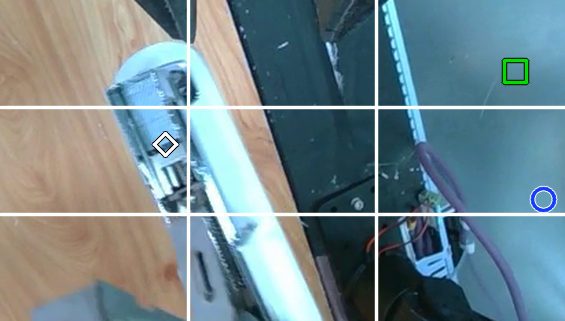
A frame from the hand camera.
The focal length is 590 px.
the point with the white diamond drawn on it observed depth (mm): 158
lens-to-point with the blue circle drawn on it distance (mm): 617
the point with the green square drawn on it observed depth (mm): 547
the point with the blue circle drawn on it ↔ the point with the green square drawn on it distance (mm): 149
